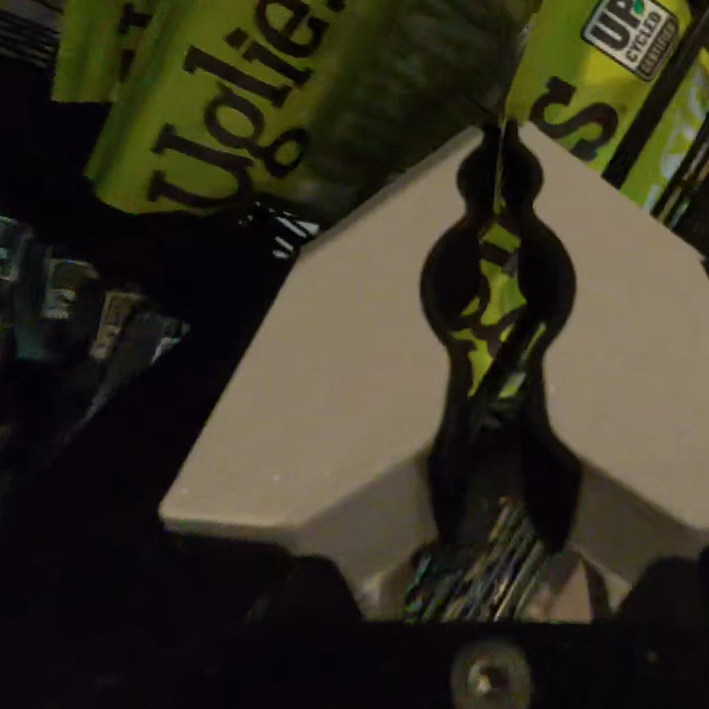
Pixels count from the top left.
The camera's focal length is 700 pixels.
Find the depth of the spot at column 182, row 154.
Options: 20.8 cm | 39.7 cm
20.8 cm

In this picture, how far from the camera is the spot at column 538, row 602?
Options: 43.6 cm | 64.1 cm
64.1 cm

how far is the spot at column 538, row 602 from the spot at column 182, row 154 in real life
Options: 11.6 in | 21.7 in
21.7 in

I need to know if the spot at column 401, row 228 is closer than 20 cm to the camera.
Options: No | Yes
Yes

